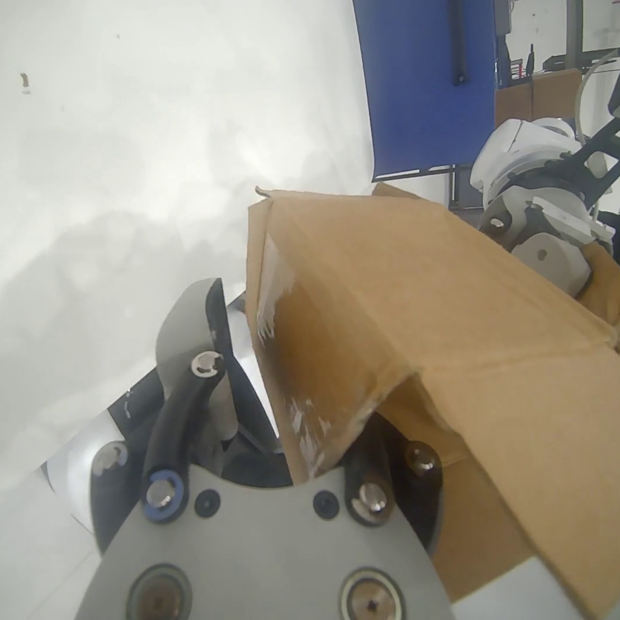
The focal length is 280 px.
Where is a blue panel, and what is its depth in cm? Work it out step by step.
Pixel: (421, 88)
Edge pixels: (366, 89), (495, 75)
Size in pixels = √((495 − 366)² + (89 − 75)²) = 130 px
Physical size ≈ 21.1 cm
Distance = focal length × physical size / size in pixels = 280 × 21.1 / 130 = 45.4 cm
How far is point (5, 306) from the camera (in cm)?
16.1
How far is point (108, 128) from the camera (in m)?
0.192
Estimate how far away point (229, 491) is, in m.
0.061
